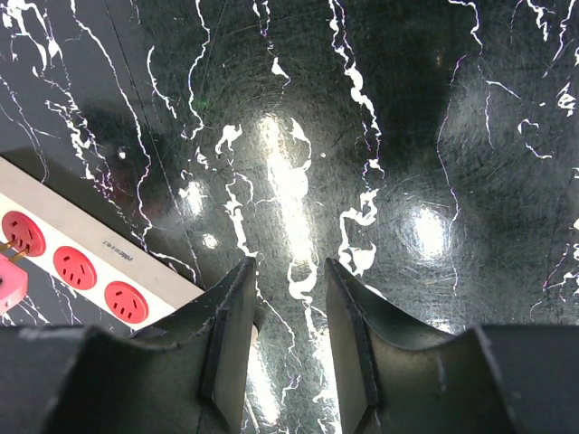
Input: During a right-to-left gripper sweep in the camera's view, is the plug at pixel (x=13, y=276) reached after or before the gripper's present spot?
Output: After.
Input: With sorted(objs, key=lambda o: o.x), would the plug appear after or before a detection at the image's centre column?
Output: Before.
